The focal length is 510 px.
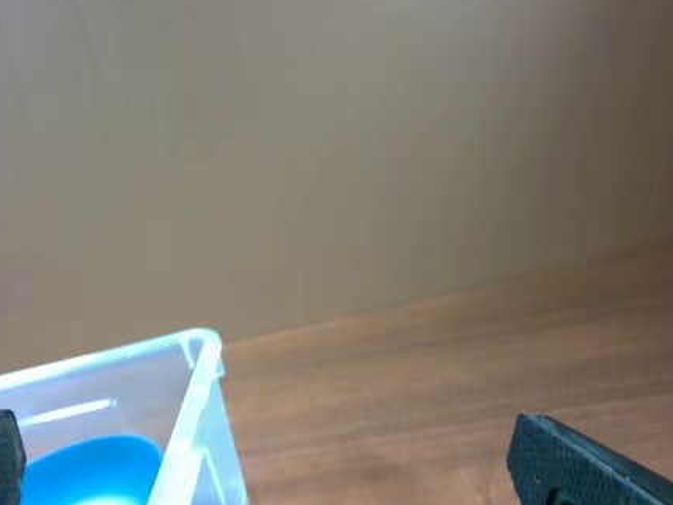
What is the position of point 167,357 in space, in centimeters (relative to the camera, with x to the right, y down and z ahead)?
(-12.7, 7.9, 37.3)

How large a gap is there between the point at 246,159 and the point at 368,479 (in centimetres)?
36.4

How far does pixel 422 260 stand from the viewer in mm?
636

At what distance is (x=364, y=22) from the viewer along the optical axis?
1.776 ft

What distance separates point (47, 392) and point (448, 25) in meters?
0.517

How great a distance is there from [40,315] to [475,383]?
54.7cm

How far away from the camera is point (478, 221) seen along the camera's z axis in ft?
2.045

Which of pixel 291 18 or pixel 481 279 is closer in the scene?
pixel 291 18

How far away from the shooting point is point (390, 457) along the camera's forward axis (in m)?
0.404

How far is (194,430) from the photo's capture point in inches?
10.70

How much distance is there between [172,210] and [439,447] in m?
0.396

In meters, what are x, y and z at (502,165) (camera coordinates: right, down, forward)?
(0.186, -0.098, 0.602)

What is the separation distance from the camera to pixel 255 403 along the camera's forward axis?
0.512m

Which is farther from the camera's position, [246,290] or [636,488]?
[246,290]

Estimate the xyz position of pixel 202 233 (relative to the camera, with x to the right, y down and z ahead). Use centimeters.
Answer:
(-16.5, -2.3, 61.3)

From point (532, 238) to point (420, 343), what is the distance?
0.200 meters

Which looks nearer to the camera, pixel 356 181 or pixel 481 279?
pixel 356 181

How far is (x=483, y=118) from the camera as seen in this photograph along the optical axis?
58.3 cm

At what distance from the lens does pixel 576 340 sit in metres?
0.495

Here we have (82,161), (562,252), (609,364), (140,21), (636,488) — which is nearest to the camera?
(636,488)

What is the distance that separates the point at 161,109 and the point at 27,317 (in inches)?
13.34

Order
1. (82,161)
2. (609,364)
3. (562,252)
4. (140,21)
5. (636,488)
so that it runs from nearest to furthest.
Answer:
(636,488) < (609,364) < (140,21) < (82,161) < (562,252)

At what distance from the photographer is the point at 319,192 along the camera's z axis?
1.975 feet
